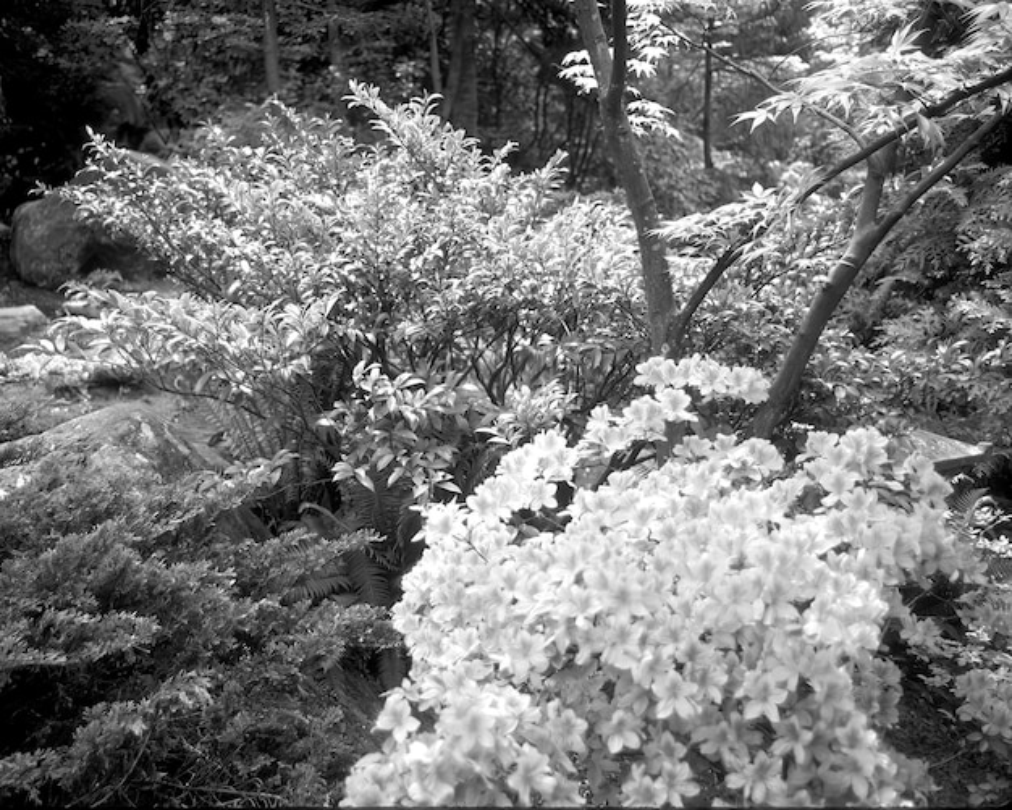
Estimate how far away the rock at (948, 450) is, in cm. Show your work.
Edges: (904, 437), (989, 455)
Physical span ≈ 31.0 cm
Apparent span = sqrt((989 - 904)^2 + (455 - 437)^2) = 87 px
Focal length ≈ 880 px
Depth = focal length * physical span / apparent span = 880 * 31.0 / 87 = 313.6 cm
